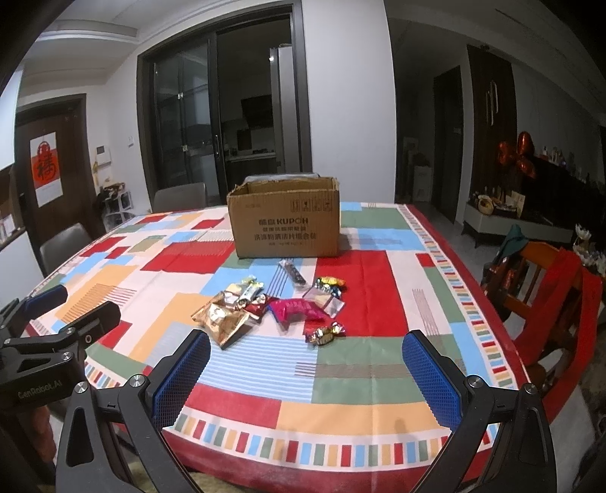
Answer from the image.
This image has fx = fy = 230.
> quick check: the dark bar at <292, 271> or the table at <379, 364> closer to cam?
the table
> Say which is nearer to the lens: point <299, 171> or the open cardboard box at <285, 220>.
the open cardboard box at <285, 220>
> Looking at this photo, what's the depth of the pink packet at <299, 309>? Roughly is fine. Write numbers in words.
thirty-four centimetres
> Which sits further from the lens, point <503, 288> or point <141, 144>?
point <141, 144>
